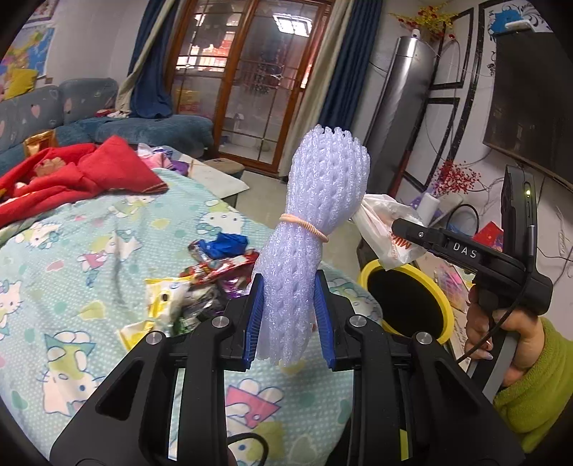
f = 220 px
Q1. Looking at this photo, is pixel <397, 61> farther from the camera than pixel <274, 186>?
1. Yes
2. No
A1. 2

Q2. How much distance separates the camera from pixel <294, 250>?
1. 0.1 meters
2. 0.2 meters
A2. 1

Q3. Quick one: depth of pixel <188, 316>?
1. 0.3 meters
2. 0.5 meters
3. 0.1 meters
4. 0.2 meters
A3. 4

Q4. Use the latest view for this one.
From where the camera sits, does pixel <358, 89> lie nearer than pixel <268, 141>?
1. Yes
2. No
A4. 1

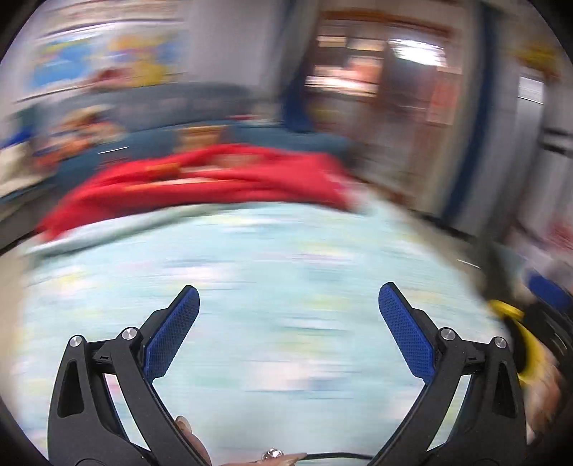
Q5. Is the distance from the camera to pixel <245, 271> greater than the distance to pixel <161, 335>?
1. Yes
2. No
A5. 1

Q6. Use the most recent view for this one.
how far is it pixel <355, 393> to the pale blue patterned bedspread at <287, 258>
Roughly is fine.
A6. 0.2 meters.

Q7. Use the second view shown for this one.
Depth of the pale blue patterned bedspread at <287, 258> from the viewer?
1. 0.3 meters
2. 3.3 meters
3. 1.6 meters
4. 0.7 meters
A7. 1

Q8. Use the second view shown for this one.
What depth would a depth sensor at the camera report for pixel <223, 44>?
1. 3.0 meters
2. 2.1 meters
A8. 2

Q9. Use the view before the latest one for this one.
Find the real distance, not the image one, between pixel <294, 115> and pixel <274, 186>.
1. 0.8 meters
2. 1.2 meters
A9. 1

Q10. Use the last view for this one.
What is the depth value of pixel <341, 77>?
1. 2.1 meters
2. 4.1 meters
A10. 1

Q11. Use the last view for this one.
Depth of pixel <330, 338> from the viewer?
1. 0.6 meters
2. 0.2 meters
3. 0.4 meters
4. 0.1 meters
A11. 2

